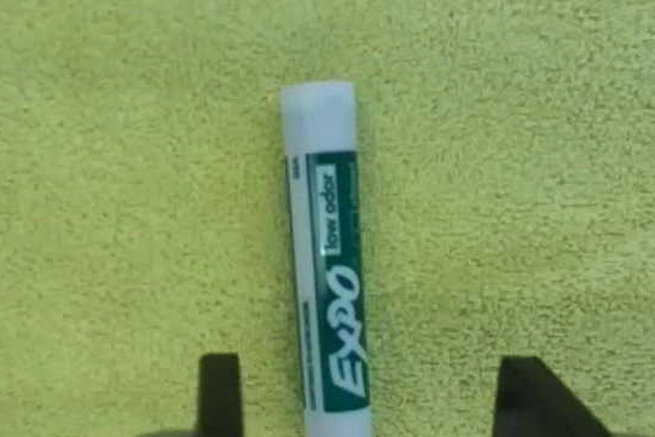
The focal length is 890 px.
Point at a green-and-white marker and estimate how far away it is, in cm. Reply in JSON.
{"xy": [318, 103], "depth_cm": 21.4}
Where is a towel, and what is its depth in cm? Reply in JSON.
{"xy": [635, 28], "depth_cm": 22.4}
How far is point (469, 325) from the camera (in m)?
0.23
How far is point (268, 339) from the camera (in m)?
0.24
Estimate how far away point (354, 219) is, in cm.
21.7
